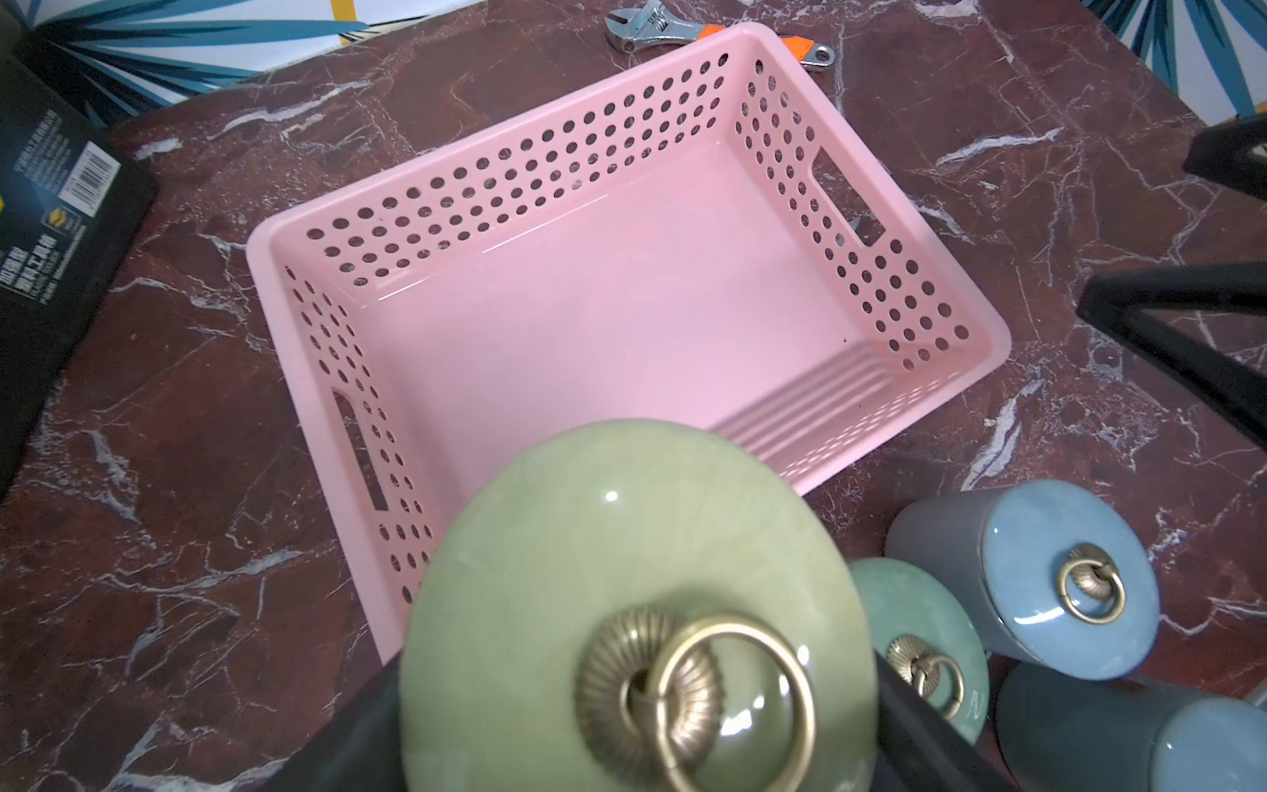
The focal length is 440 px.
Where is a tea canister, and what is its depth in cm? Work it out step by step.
Position in the image: (617, 522)
Opposite edges: (413, 605), (861, 605)
Apparent span = 861 − 413 = 448 px
Physical span ≈ 7.5 cm
Depth = focal length × physical span ÷ apparent span = 440 × 7.5 ÷ 448 = 7.4 cm
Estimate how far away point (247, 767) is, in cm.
24.1
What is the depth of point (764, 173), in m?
0.34
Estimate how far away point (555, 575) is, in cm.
7.0
